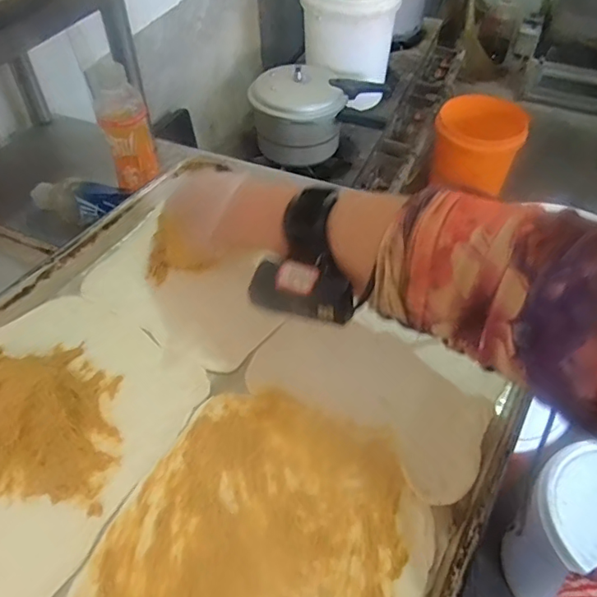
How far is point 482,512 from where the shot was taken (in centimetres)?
32.2

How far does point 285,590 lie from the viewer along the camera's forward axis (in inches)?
12.31

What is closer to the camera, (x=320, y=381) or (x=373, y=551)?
(x=373, y=551)

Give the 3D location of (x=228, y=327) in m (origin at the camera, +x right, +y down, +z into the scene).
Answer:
(-0.059, 0.024, 0.435)

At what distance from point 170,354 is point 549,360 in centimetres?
28.0

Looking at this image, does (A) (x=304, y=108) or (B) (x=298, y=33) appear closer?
(A) (x=304, y=108)

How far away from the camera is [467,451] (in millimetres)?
372

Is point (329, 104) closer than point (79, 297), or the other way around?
point (79, 297)

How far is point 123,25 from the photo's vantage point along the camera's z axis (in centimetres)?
77.6

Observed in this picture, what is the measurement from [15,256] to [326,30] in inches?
50.95

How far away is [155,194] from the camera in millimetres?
537

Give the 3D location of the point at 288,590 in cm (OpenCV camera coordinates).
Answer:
(-0.6, 17.6, 31.3)

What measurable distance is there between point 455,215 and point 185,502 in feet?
0.832

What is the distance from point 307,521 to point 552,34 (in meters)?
2.702

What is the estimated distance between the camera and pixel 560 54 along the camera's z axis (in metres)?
2.466

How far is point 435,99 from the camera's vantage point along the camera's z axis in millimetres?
2039

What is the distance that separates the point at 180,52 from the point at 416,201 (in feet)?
4.150

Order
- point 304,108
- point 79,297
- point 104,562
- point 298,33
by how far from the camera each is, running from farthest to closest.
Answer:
point 298,33 → point 304,108 → point 79,297 → point 104,562

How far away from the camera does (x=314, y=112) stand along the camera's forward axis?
4.768ft

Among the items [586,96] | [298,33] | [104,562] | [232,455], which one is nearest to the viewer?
[104,562]

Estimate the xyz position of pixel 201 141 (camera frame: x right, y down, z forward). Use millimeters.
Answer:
(-293, -471, 1560)

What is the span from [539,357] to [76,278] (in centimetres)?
39.0

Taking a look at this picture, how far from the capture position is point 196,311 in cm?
44.9
